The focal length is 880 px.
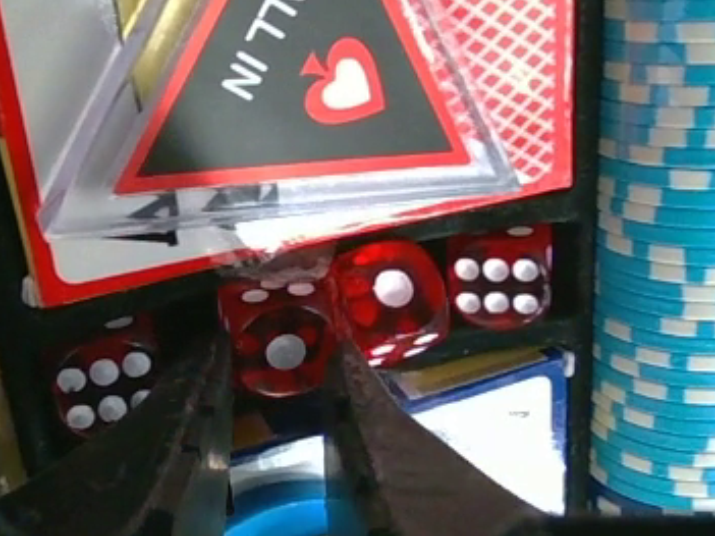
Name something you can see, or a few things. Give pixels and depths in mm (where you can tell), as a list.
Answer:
- clear triangle (306, 51)
- red-backed deck (31, 51): 111 mm

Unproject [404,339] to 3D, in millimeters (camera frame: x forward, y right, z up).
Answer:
(149, 7, -12)

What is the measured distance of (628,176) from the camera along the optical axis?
15.2cm

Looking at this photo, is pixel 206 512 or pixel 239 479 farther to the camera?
pixel 239 479

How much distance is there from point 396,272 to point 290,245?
0.020m

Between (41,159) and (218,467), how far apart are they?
0.157 feet

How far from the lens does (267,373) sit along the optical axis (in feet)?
0.467

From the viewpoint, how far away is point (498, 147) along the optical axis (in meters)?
0.135

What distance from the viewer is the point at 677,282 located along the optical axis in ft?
0.504

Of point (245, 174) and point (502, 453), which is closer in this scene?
point (245, 174)

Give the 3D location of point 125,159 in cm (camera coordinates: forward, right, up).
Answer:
(11.0, -3.0, 1.4)

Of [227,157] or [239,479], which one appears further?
[239,479]

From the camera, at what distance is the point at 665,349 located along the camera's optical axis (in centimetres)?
16.0

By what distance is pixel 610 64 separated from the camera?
0.487 ft

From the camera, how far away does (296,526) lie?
149 mm

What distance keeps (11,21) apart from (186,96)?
0.025 metres

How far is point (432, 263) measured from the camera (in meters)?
0.151
